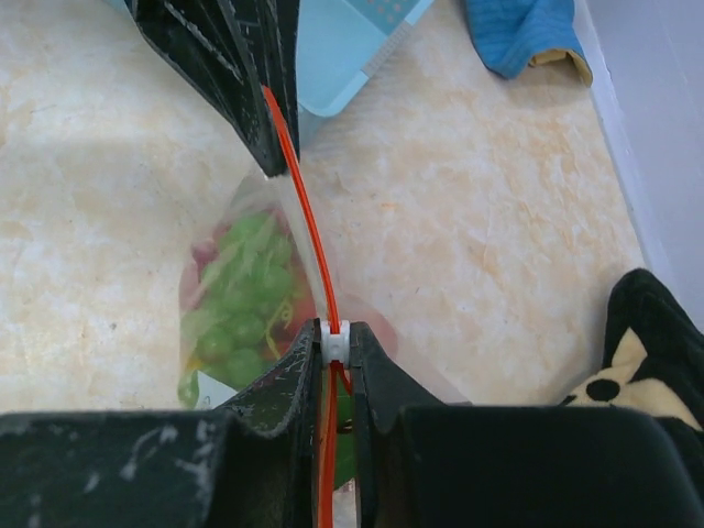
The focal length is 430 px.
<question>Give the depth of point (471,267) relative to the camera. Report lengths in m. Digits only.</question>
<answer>0.464</answer>
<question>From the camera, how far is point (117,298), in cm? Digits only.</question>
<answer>34.4</answer>
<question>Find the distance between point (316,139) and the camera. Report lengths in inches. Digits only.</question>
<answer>17.1</answer>
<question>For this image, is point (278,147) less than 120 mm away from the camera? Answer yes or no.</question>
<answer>No</answer>
